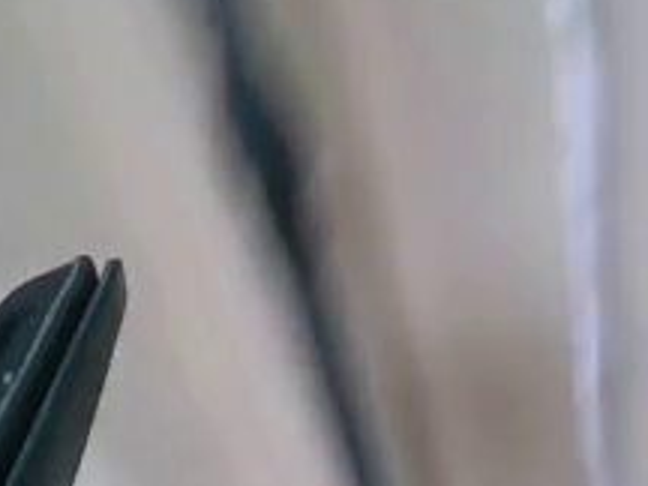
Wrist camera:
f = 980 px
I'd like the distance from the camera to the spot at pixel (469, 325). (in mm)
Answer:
About 744 mm.
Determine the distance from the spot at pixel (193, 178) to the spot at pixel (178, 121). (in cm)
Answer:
About 4.5 cm, straight-line.
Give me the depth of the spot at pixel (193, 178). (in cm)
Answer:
Somewhere near 62.1 cm.
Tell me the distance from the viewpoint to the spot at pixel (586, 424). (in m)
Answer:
Close to 0.774 m.
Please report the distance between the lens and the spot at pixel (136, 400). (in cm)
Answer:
It's 78.6 cm away.
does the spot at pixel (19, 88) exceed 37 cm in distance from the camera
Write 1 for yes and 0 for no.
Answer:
1
